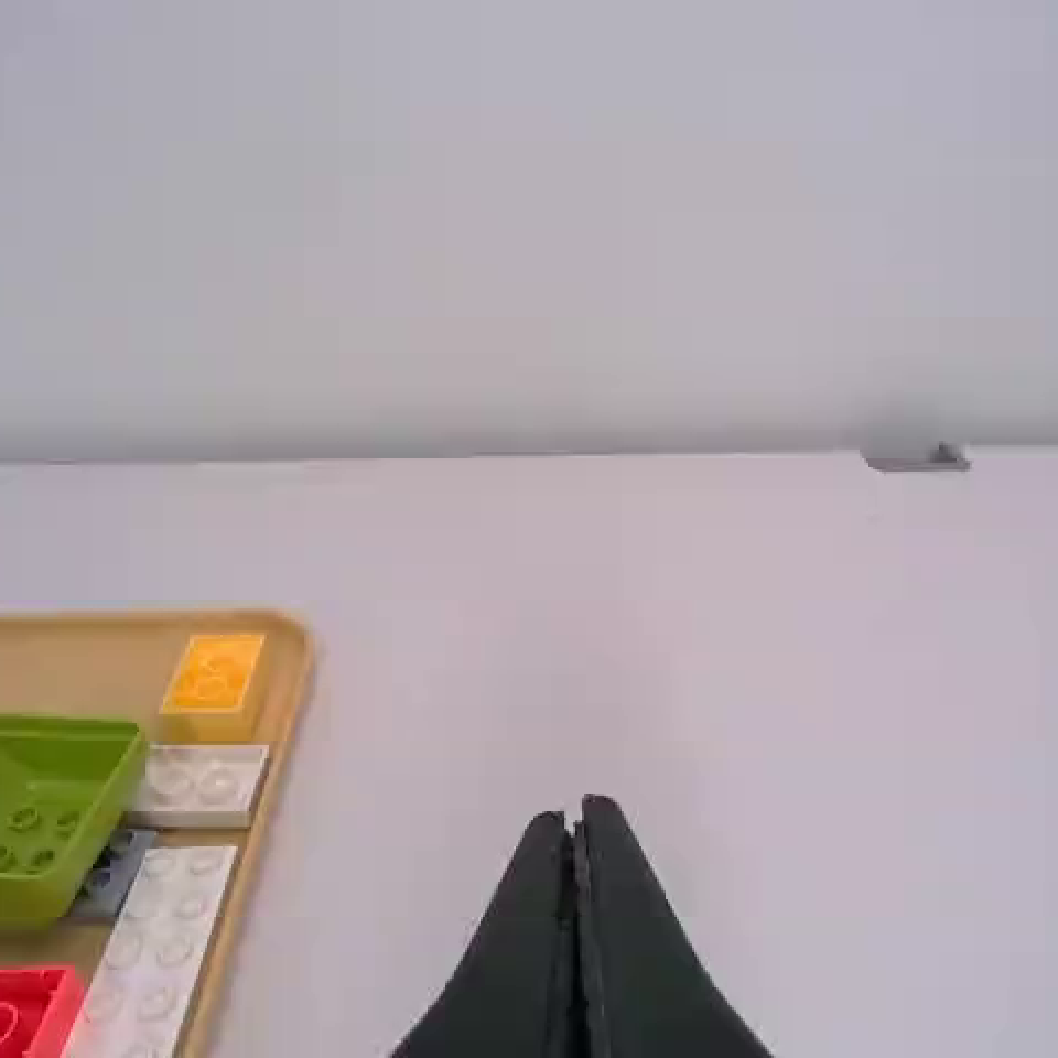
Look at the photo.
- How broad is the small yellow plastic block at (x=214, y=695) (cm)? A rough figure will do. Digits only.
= 4
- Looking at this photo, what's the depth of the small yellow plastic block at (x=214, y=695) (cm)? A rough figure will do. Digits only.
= 35
